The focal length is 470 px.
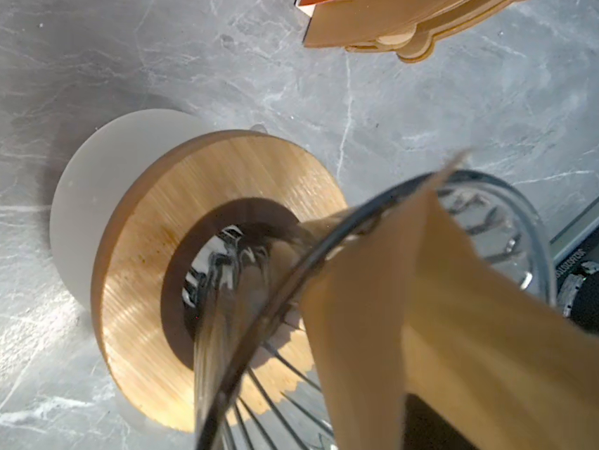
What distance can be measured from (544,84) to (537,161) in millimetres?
58

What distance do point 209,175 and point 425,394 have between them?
77mm

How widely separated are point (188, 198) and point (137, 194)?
0.052 ft

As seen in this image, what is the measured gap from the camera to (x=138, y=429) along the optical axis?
27.7cm

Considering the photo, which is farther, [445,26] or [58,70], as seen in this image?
[445,26]

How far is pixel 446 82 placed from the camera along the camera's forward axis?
35.7cm

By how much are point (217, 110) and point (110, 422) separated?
17.5 centimetres

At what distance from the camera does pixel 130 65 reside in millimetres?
212

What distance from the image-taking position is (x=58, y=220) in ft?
0.636

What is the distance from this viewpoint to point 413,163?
35.8 cm

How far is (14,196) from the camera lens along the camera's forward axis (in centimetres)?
19.5

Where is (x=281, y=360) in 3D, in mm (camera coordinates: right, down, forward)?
(-9, 45, 186)

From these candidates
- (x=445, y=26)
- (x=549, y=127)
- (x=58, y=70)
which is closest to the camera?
(x=58, y=70)

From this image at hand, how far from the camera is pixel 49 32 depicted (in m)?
0.184

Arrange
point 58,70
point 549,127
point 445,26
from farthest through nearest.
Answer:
point 549,127 > point 445,26 > point 58,70

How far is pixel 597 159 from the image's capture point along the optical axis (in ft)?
1.650

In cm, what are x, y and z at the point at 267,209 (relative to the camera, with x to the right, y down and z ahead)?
(-1.2, -0.5, 16.4)

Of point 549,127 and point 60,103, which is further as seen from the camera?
point 549,127

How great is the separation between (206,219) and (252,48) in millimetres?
136

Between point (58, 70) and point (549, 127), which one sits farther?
point (549, 127)

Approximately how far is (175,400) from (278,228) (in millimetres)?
64

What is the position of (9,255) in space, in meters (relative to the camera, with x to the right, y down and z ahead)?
(-0.136, 0.016, 0.201)

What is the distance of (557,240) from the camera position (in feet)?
1.645
